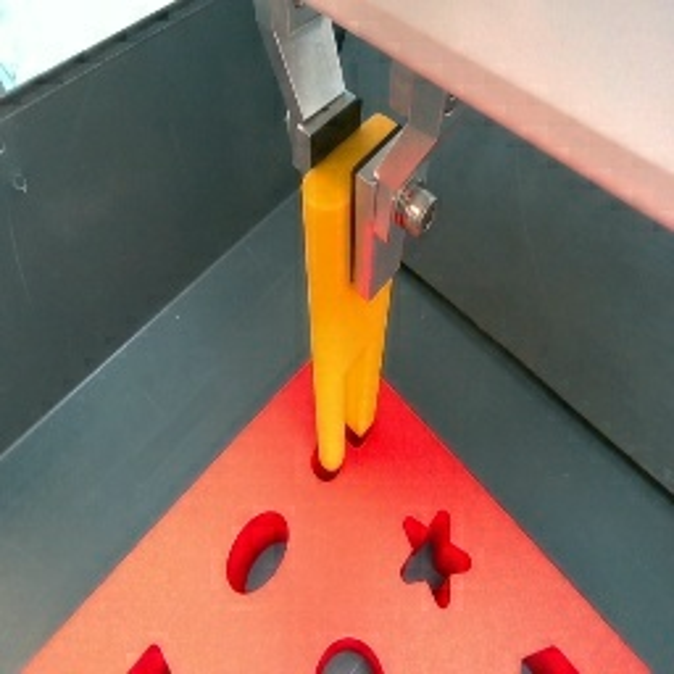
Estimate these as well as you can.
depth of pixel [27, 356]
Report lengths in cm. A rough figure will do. Somewhere near 29 cm.
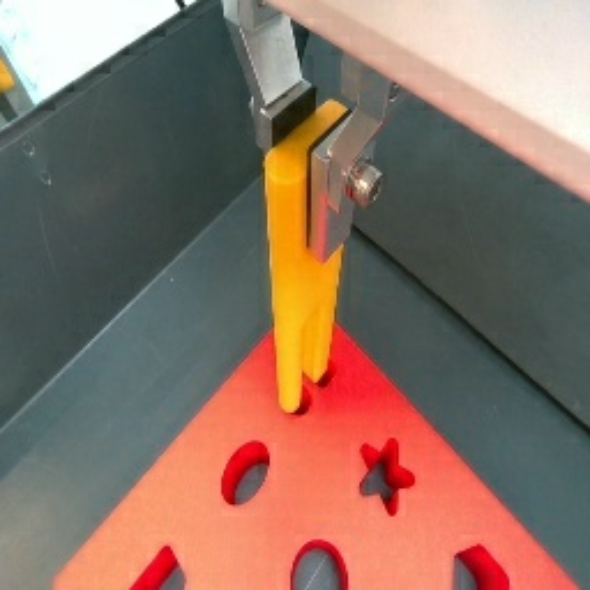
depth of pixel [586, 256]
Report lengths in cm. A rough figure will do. Somewhere near 28 cm.
